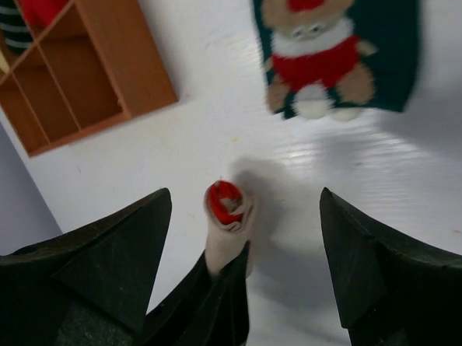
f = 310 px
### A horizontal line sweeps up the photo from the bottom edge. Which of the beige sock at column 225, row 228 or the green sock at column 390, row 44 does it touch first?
the beige sock

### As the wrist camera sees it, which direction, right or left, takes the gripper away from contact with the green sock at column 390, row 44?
left

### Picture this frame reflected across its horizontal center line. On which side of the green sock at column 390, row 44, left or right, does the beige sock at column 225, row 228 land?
left

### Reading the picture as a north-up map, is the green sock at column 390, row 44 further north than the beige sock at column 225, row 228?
yes

